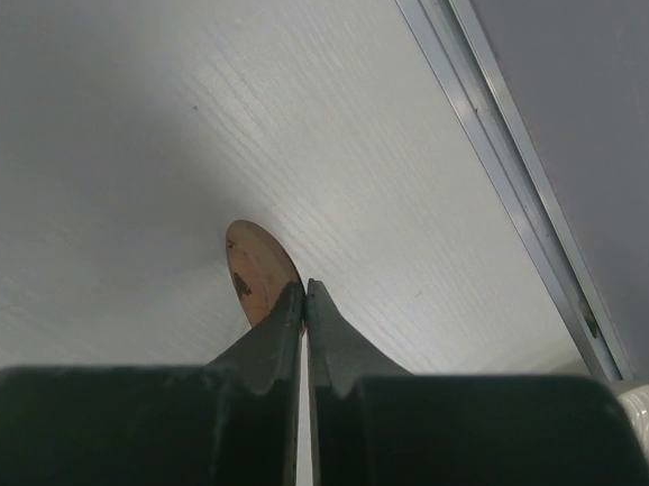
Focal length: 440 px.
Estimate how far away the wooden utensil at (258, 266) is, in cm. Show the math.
True size ≈ 2.3 cm
Edge pixels: (232, 279), (287, 254)
Size in the image = √((287 − 232)² + (279 − 254)²) = 60 px
Distance = focal length × true size / size in the image = 440 × 2.3 / 60 = 16.9 cm
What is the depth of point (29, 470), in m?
0.030
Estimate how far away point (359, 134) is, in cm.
16.5
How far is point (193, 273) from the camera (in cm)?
16.2
